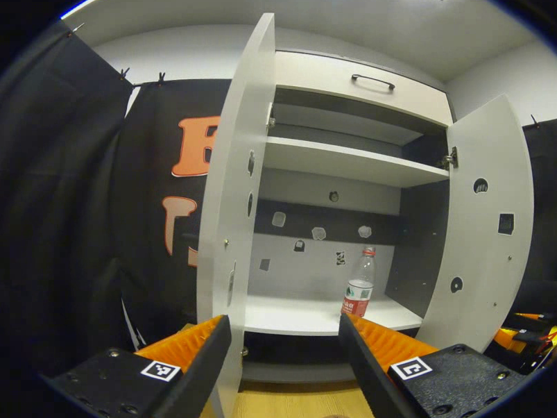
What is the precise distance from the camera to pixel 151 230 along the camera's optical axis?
32.82 inches

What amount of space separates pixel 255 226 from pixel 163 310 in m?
0.663

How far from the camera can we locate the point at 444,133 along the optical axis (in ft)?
1.522

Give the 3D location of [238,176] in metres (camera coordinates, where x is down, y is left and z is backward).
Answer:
(-0.038, 0.041, -0.227)

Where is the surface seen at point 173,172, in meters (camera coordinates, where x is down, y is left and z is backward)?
(-0.174, 0.440, -0.848)

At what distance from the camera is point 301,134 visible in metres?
0.703

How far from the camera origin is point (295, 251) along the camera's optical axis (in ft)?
2.306

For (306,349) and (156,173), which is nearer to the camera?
(306,349)

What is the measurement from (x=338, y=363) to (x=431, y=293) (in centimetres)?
34.7

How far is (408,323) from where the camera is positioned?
0.432 m

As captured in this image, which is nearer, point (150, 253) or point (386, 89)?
point (386, 89)

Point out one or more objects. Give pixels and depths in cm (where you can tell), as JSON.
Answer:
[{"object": "open cabinet", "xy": [356, 93], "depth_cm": 45.2}, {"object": "water bottle", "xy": [360, 291]}]

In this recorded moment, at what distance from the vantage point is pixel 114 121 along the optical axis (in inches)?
28.07

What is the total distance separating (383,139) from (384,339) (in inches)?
29.39

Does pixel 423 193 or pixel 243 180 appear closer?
pixel 243 180

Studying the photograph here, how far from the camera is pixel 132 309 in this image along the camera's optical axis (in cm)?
72.4

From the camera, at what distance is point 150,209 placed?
837 millimetres

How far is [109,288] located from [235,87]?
93.0 centimetres
